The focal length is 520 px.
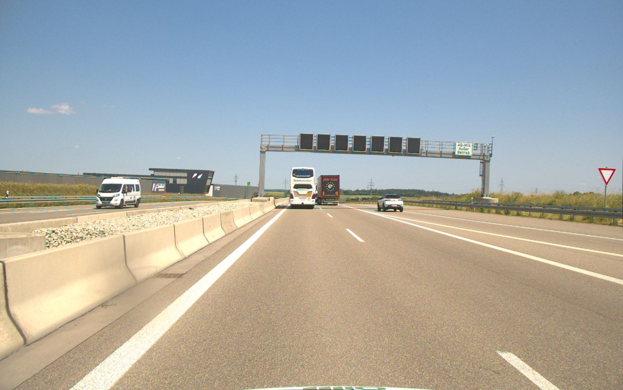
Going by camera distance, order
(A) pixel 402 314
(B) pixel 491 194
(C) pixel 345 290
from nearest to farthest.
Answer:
(A) pixel 402 314 → (C) pixel 345 290 → (B) pixel 491 194

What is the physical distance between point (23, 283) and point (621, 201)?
113 ft

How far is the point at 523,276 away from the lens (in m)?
9.74

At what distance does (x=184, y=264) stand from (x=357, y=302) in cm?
517

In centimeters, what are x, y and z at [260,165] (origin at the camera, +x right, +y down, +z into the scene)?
(-581, -258, 5430)

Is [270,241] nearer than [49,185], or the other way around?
[270,241]

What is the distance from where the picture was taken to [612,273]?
1010 cm

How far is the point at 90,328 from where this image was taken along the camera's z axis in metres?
5.92

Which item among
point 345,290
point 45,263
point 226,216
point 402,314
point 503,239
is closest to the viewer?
point 45,263

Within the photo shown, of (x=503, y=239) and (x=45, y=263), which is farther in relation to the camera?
(x=503, y=239)

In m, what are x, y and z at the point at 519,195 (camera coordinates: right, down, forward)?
(18.85, 0.36, 48.70)

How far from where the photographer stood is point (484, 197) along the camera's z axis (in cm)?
5327

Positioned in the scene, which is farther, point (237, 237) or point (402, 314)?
point (237, 237)

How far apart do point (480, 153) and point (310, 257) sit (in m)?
46.0

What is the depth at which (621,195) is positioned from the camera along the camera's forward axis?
3290cm

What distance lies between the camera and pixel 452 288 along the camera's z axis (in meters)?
8.45

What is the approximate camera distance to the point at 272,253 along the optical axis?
1331 cm

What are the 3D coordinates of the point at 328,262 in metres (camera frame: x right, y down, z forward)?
(0.27, 1.47, 11.54)

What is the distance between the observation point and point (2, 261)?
596 centimetres

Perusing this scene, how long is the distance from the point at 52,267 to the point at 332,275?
16.7 feet

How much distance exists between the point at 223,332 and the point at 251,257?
651 cm

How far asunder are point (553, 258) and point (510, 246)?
277 cm

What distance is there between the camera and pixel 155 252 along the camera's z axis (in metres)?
10.5
